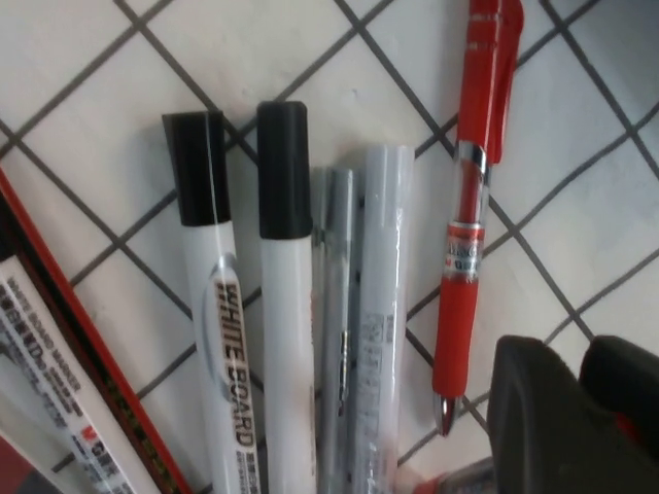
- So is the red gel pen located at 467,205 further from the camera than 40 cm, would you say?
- no
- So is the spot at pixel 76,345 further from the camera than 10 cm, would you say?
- yes
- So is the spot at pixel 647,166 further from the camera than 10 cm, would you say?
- yes
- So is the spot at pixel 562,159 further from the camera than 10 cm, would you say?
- yes
